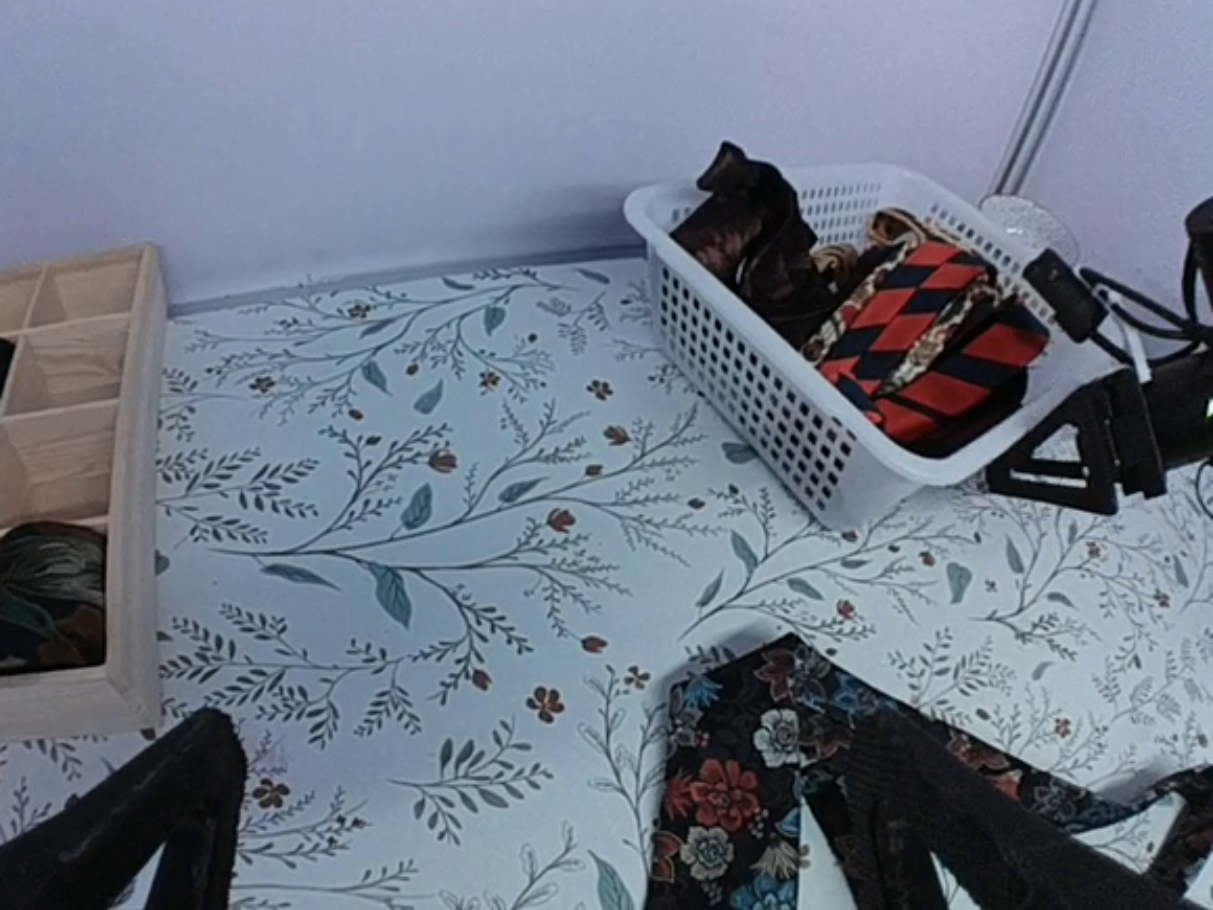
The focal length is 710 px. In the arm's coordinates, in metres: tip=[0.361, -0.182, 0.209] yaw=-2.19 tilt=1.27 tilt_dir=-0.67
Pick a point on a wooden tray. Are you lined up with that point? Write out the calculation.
Wooden tray: at (63, 450)
Spot straight below the gripper: (472, 904)
Gap right in the image: about -0.233 m
Gap up in the image: about 0.183 m
Image right, in the arm's axes = (cos(yaw), sin(yaw)) = (cos(-2.19), sin(-2.19)) = (-0.580, -0.814)
Image up, in the arm's axes = (-sin(yaw), cos(yaw)) = (0.814, -0.580)
Move = gap right * image right + gap up * image up = -0.233 * (-0.580, -0.814) + 0.183 * (0.814, -0.580) = (0.284, 0.084) m
Target = tip + move = (0.361, -0.182) + (0.284, 0.084) = (0.645, -0.098) m
Distance to move = sqrt(0.284^2 + 0.084^2) = 0.296 m
Lined up (within 0.02 m)? 0.296 >= 0.02, so no
